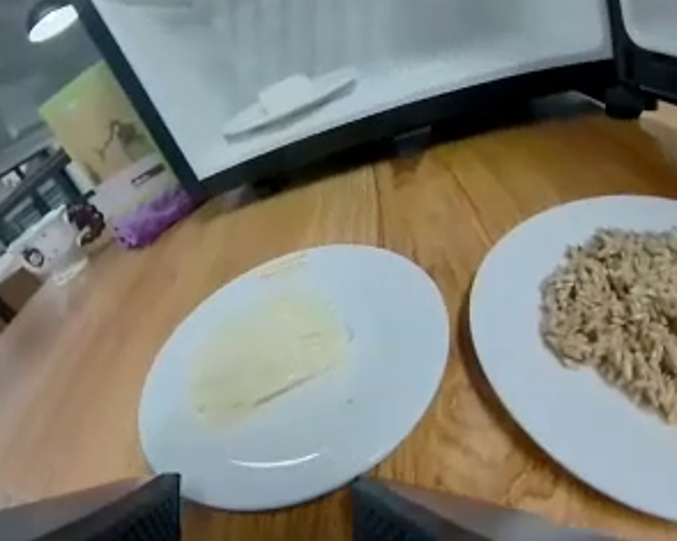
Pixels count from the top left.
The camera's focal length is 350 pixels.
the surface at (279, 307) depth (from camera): 189 mm
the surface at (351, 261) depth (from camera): 196 mm
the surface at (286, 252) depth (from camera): 249 mm
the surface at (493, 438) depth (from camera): 108 mm
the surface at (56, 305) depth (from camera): 343 mm
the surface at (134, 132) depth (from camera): 495 mm
